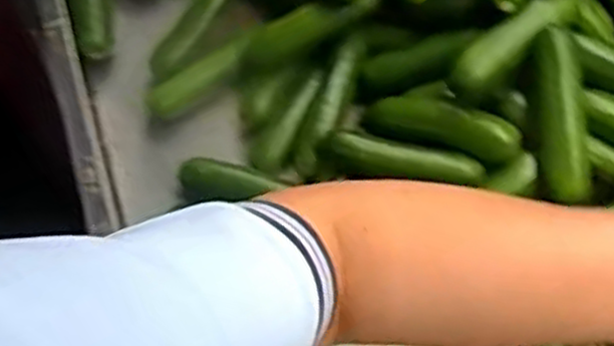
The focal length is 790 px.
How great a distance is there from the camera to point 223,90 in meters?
0.663

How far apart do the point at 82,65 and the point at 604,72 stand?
419 millimetres

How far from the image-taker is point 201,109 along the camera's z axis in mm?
666

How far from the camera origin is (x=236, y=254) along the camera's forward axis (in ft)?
1.045

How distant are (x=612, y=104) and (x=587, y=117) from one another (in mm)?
21

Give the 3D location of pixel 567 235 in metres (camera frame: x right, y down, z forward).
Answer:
(0.118, 0.028, 0.344)

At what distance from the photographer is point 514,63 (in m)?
0.537

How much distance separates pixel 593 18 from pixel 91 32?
39.8 centimetres

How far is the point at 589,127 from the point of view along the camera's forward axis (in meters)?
0.527

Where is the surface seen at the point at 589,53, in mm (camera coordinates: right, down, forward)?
(193, -82, 517)

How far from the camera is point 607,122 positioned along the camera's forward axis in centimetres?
52.0

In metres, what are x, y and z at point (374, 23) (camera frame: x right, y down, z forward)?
(0.054, -0.118, 0.623)

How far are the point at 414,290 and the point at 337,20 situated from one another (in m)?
0.297

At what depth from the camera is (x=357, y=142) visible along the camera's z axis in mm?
580

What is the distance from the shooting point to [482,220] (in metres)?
0.354

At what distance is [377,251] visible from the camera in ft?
1.186
